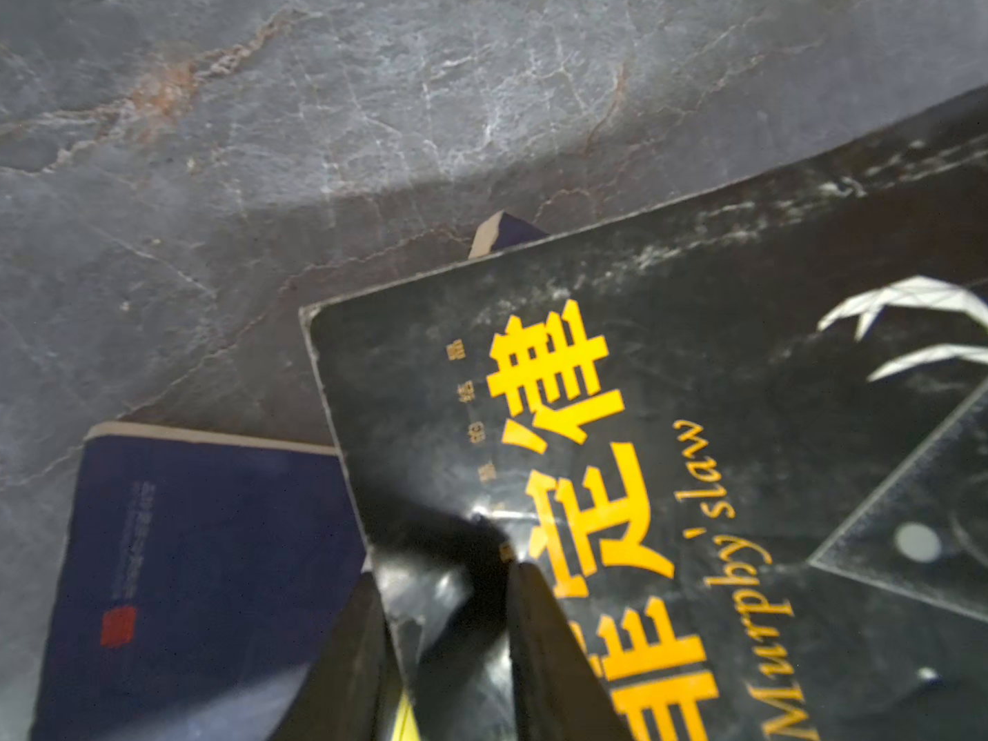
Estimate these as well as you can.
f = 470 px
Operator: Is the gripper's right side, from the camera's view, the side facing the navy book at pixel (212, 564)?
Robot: no
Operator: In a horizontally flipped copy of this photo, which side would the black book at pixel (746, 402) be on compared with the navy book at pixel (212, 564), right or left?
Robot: left
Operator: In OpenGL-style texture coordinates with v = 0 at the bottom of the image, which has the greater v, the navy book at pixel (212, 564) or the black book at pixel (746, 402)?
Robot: the black book
